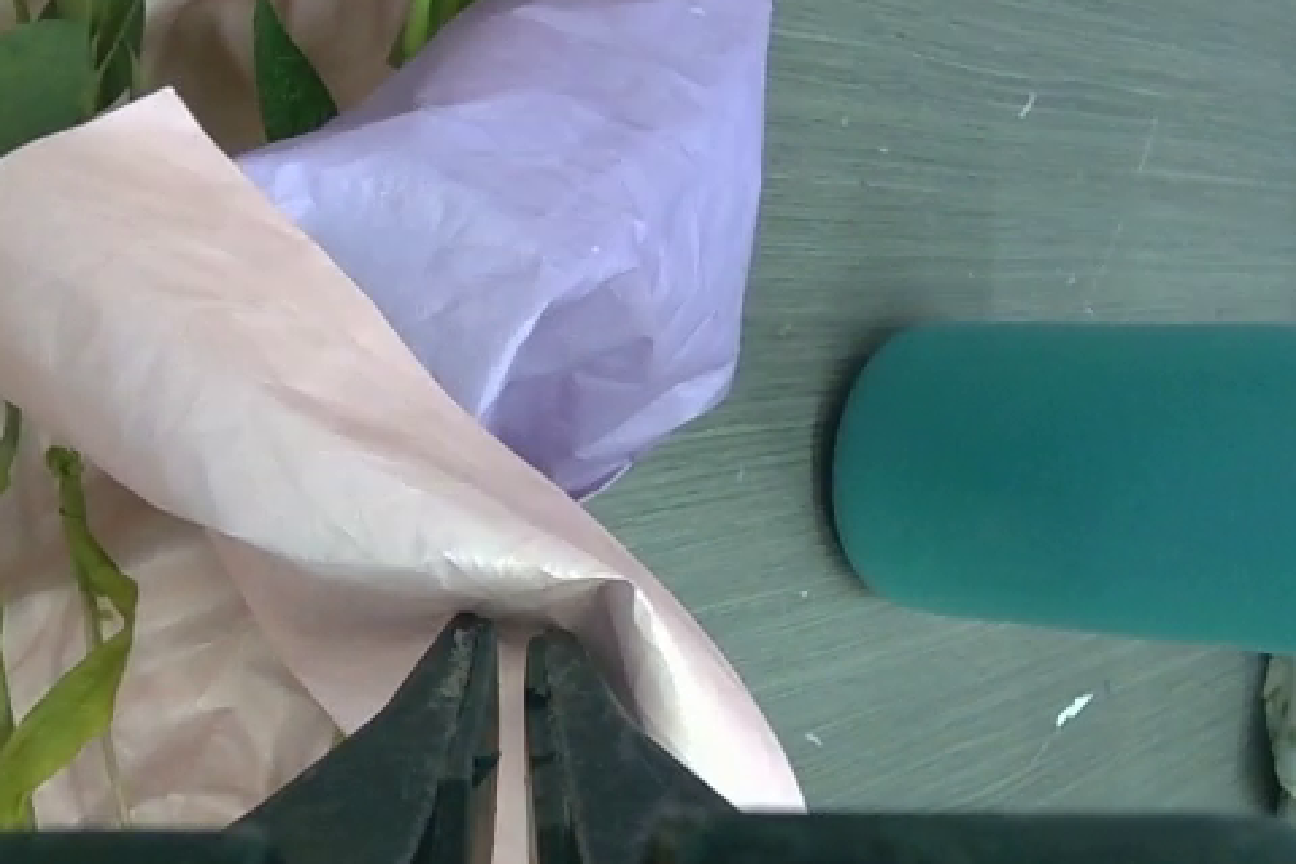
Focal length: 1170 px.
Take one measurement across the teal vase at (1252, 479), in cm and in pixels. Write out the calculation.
Real span ≈ 8.1 cm
Opposite edges: (1247, 647), (1257, 328)
Span in pixels = √((1257 - 1247)² + (647 - 328)²) = 319 px
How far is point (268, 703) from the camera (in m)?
0.26
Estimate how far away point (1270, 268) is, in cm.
56.6
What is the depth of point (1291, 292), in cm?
58.2
